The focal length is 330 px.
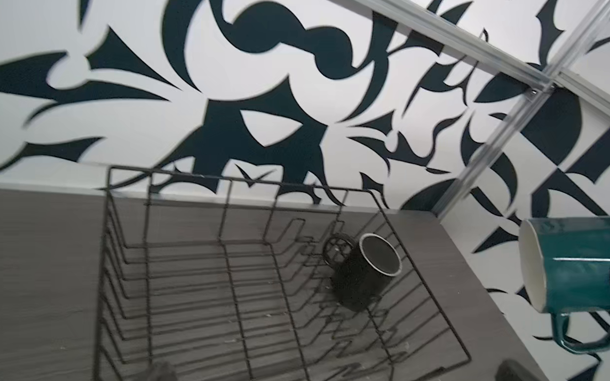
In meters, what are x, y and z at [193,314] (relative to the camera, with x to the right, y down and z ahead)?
(-0.151, 0.160, 0.465)

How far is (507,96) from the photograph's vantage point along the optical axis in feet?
2.617

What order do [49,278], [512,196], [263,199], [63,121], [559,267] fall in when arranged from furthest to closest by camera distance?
1. [512,196]
2. [263,199]
3. [63,121]
4. [49,278]
5. [559,267]

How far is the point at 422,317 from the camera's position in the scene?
65.1 cm

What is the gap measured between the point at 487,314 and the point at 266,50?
2.338ft

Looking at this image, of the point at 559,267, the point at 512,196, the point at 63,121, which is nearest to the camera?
the point at 559,267

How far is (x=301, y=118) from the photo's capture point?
62.0 centimetres

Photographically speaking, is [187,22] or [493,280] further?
[493,280]

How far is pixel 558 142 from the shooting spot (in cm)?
76.2

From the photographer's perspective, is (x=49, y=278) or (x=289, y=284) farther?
(x=289, y=284)

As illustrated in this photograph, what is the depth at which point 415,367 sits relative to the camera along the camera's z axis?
1.818 ft

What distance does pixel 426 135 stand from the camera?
78.4 centimetres

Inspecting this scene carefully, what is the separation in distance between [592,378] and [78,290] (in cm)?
95.2

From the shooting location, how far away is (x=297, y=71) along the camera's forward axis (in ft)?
1.836

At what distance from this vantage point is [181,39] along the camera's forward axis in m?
0.468

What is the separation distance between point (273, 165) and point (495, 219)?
640 mm

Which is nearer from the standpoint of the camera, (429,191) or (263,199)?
(263,199)

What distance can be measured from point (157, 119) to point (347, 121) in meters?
0.345

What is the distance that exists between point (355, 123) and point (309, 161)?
0.119 meters

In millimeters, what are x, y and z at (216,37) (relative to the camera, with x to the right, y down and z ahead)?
(-124, -203, 481)

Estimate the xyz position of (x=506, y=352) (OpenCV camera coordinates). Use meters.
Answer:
(0.432, 0.326, 0.672)

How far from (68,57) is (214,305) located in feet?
1.165

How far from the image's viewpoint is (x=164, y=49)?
46.7 cm
